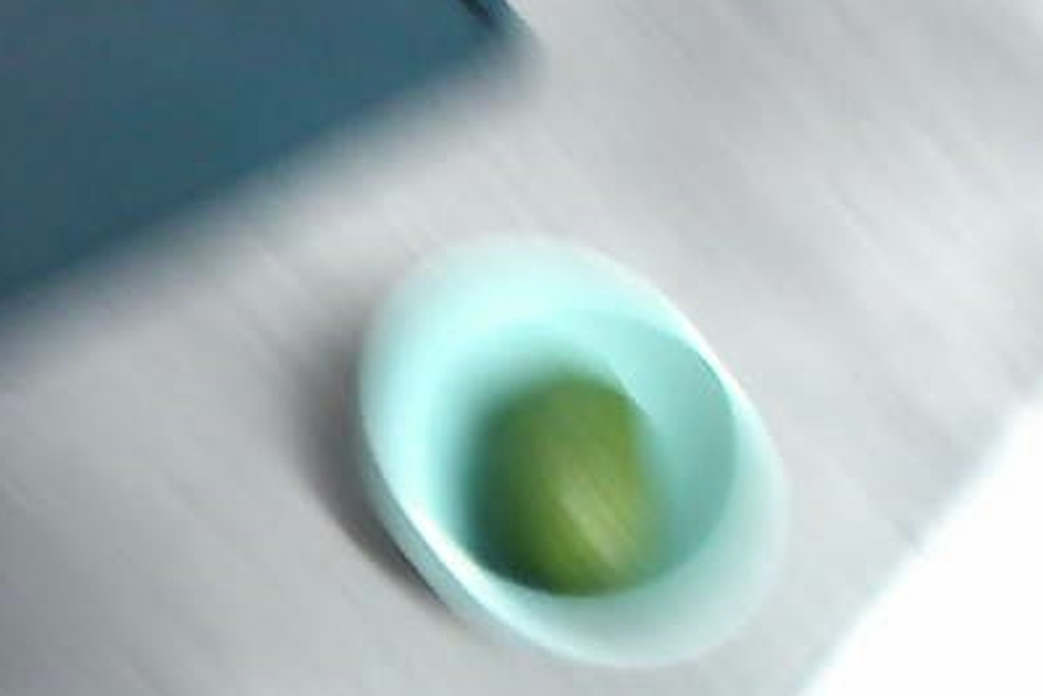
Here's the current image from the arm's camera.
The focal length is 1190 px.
1. How far away does the avocado sit from the point where this was shot?
0.343 m
2. How far away does the teal bowl sit from the point where this was shot?
0.364 m
3. Let's figure out how wide the avocado is.
0.056 m
